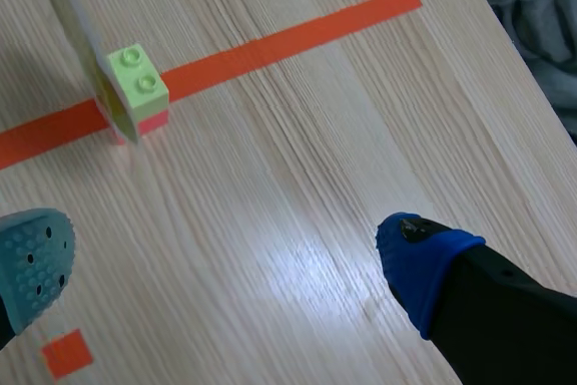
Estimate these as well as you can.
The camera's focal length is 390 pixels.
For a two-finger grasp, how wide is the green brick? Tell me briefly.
Roughly 1.9 cm.
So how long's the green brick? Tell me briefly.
3.3 cm, roughly.
